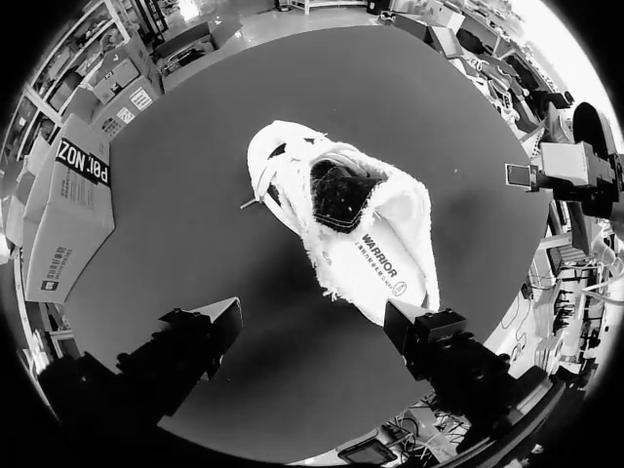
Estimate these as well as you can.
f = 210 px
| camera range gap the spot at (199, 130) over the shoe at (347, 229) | 13.6 centimeters. |
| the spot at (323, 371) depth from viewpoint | 19.4 centimeters. |
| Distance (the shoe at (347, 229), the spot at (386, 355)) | 18.3 centimeters. |
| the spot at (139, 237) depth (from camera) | 21.6 centimeters. |
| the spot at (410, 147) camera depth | 25.0 centimeters. |
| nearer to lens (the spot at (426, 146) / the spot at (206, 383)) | The spot at (206, 383). |
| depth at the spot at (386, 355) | 19.9 centimeters. |
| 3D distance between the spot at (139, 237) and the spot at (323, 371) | 30.1 centimeters. |
